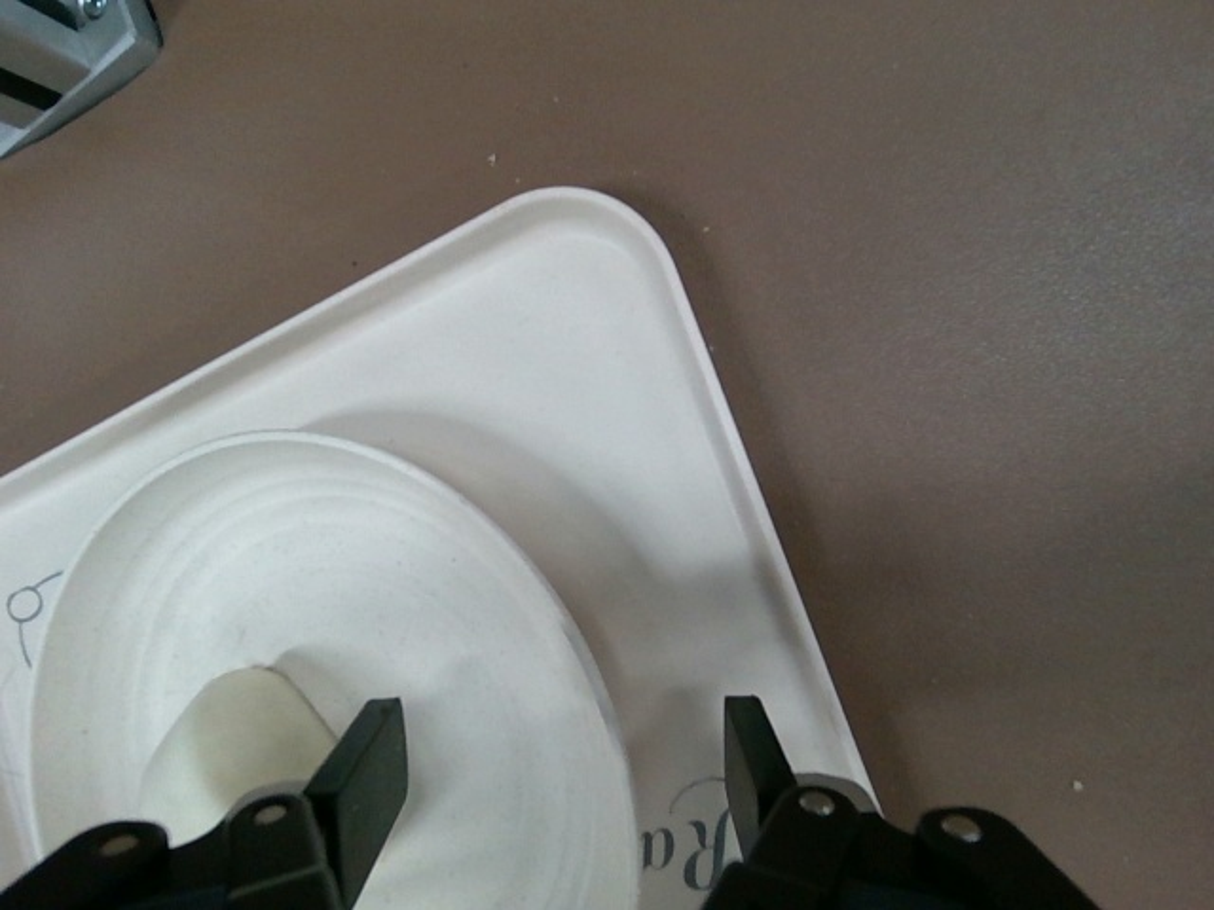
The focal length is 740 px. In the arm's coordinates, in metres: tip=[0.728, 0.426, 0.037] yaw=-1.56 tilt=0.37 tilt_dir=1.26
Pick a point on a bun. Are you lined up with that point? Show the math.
Bun: pixel (228, 742)
Spot straight below the gripper: (609, 684)
Error right in the image ≈ -0.092 m
Error up in the image ≈ -0.013 m
Image right, in the arm's axes = (cos(yaw), sin(yaw)) = (cos(-1.56), sin(-1.56)) = (0.011, -1.000)
Image up, in the arm's axes = (-sin(yaw), cos(yaw)) = (1.000, 0.011)
Move = error right * image right + error up * image up = -0.092 * (0.011, -1.000) + (-0.013) * (1.000, 0.011) = (-0.014, 0.092) m
Goal = tip + move = (0.728, 0.426) + (-0.014, 0.092) = (0.714, 0.518) m
Length of the move = sqrt((-0.014)^2 + 0.092^2) = 0.093 m
Lined up (within 0.02 m)? 0.093 >= 0.02, so no
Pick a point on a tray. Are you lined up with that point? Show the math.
Tray: pixel (625, 378)
Spot straight below the gripper: (609, 684)
Error right in the image ≈ 0.006 m
Error up in the image ≈ 0.080 m
Image right, in the arm's axes = (cos(yaw), sin(yaw)) = (cos(-1.56), sin(-1.56)) = (0.011, -1.000)
Image up, in the arm's axes = (-sin(yaw), cos(yaw)) = (1.000, 0.011)
Move = error right * image right + error up * image up = 0.006 * (0.011, -1.000) + 0.080 * (1.000, 0.011) = (0.080, -0.005) m
Goal = tip + move = (0.728, 0.426) + (0.080, -0.005) = (0.808, 0.421) m
Length of the move = sqrt(0.080^2 + (-0.005)^2) = 0.080 m
Lined up (within 0.02 m)? 0.080 >= 0.02, so no
